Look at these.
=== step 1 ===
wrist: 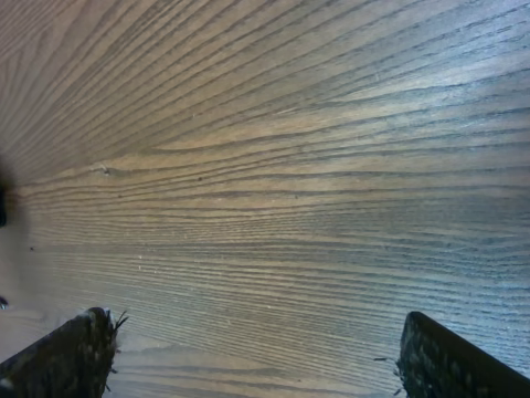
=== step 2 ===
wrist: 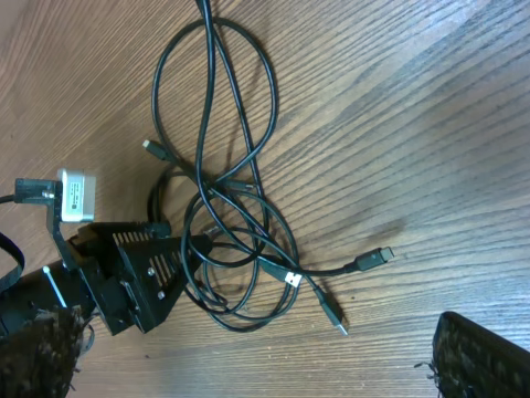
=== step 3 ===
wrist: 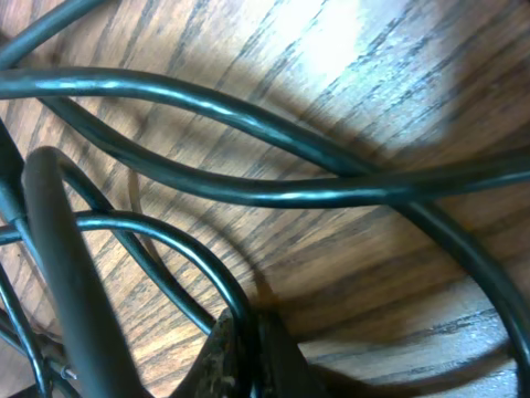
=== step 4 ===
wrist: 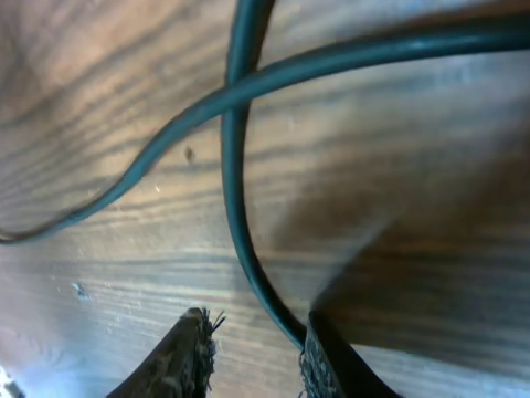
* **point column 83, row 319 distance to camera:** 22.3 cm
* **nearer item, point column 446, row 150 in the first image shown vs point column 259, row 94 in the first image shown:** point column 446, row 150 in the first image shown
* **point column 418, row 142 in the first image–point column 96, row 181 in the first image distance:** 26.5 cm
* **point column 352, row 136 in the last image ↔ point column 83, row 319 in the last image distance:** 22.3 cm
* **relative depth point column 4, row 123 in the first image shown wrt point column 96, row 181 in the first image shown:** 7.6 cm
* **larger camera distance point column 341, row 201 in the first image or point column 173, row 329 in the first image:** point column 173, row 329 in the first image
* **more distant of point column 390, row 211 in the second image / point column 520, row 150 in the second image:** point column 390, row 211 in the second image
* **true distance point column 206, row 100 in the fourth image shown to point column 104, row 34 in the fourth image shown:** 3.5 cm
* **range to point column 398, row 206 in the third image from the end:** 26.8 cm
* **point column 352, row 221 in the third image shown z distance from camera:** 7.4 cm
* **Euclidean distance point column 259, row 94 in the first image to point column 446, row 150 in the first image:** 10.0 cm
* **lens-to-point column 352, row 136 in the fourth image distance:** 6.5 cm
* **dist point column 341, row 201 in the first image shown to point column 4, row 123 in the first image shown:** 39.3 cm
